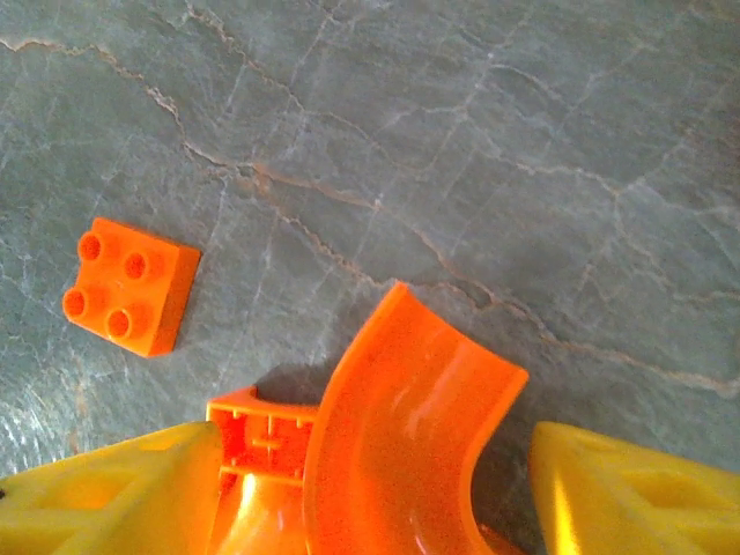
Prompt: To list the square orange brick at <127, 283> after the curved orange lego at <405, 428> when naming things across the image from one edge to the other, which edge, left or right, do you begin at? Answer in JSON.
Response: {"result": "right"}

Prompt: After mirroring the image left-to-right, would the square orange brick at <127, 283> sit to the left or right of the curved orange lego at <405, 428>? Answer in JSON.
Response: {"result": "right"}

